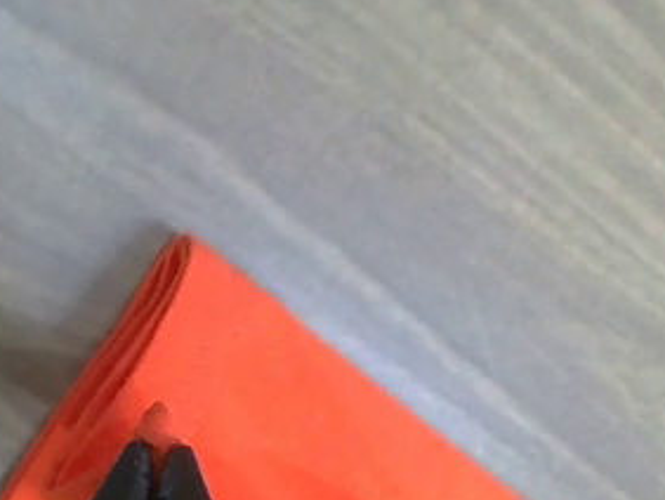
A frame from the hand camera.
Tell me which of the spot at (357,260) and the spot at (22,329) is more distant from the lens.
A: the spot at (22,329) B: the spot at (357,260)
B
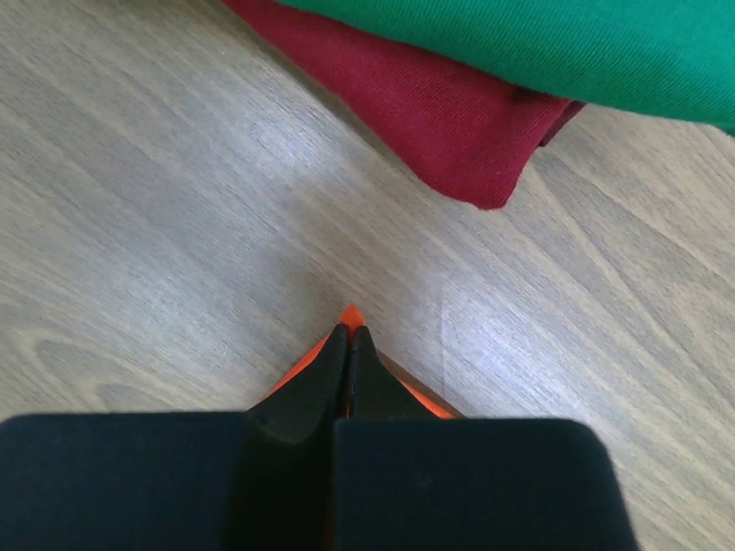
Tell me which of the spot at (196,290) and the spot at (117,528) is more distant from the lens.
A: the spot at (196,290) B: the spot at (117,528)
A
